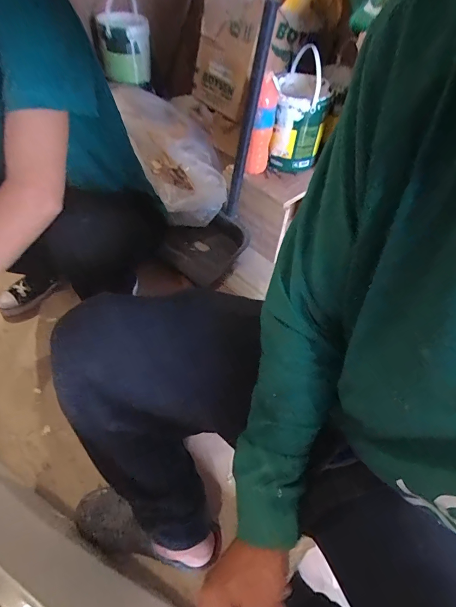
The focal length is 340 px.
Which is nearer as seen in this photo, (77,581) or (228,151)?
(77,581)

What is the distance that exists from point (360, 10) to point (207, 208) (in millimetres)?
566

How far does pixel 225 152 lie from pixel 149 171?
322 mm

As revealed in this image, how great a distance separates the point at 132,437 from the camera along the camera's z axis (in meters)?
0.434

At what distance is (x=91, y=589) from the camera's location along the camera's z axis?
0.533 m

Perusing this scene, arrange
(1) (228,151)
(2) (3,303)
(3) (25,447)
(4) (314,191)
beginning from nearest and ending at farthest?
1. (4) (314,191)
2. (3) (25,447)
3. (2) (3,303)
4. (1) (228,151)

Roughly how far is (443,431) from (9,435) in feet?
2.615

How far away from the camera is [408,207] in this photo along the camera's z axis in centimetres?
21.6

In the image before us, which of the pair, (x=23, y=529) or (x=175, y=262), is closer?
(x=23, y=529)

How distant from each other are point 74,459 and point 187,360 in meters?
0.435

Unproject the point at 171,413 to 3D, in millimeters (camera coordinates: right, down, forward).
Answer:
(-74, 143, 446)

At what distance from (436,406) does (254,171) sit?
895 mm

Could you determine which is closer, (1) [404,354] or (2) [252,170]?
(1) [404,354]

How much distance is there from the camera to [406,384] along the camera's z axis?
27.5 cm

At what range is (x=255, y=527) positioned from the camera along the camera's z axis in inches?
13.71

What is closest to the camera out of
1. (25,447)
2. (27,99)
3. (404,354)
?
(404,354)

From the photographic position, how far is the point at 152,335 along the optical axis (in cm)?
43.5

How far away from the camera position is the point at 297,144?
97.5cm

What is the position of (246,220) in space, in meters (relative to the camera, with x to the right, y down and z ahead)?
(0.058, -0.264, 1.092)

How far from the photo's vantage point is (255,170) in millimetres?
1014

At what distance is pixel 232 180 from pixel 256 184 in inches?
3.03

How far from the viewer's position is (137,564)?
1.913ft

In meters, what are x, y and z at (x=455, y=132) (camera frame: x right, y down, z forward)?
(0.123, -0.092, 0.185)
